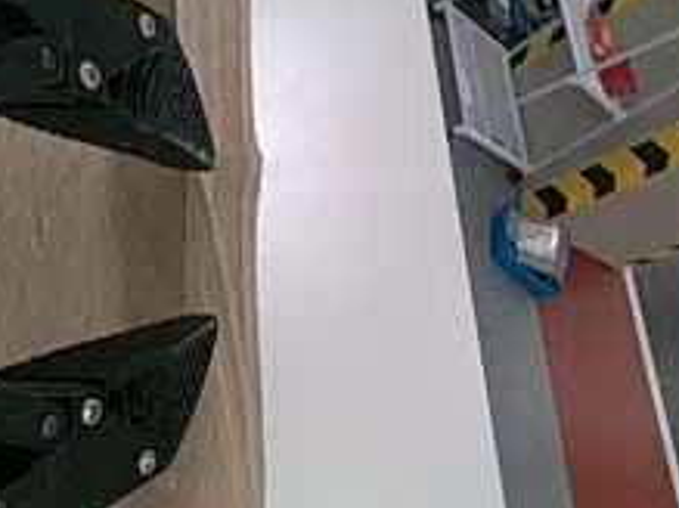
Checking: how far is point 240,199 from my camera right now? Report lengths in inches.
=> 12.8 in
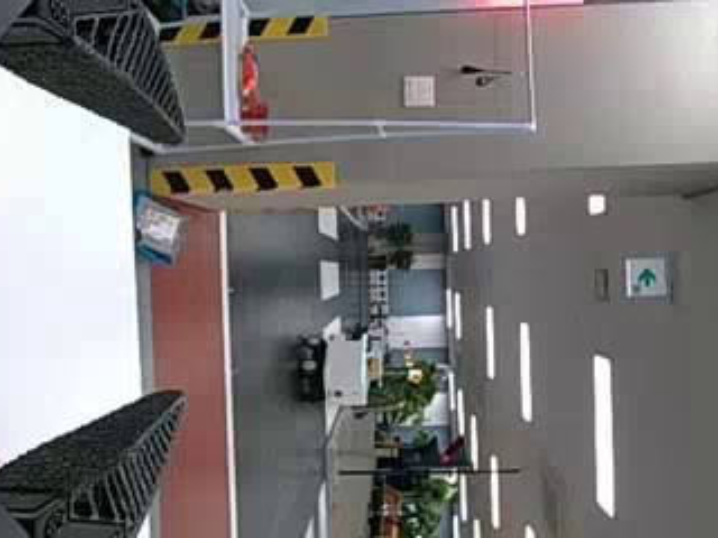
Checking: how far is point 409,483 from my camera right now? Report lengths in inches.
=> 495.3 in
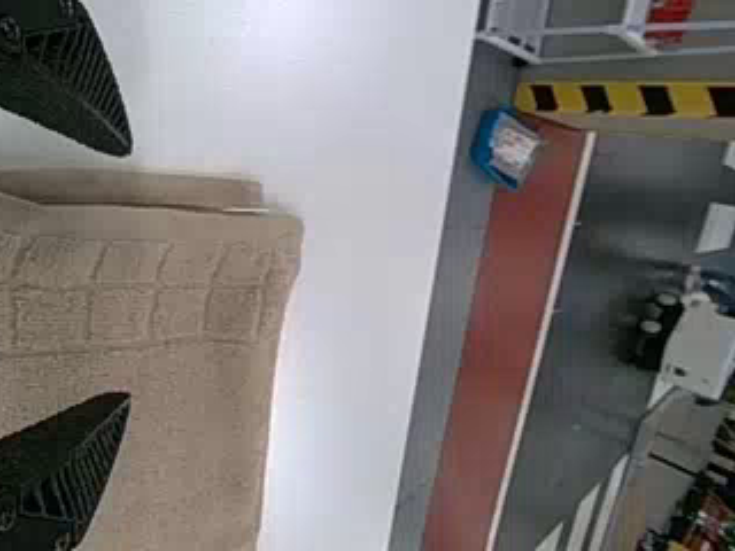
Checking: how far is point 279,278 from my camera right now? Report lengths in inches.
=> 10.7 in
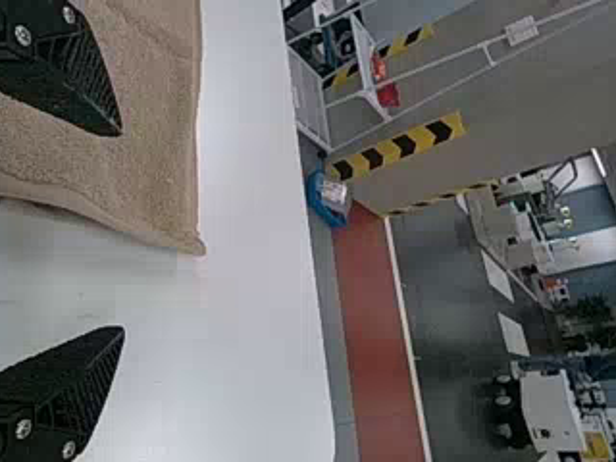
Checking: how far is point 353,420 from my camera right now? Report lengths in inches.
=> 78.2 in
